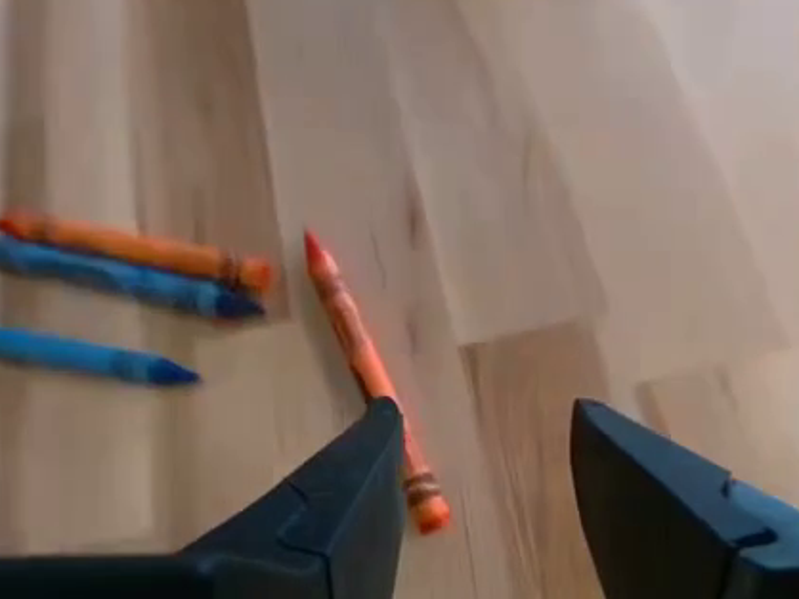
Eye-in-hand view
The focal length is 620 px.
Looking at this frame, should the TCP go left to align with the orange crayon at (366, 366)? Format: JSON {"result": true}
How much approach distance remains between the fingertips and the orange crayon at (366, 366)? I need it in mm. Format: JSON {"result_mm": 60}
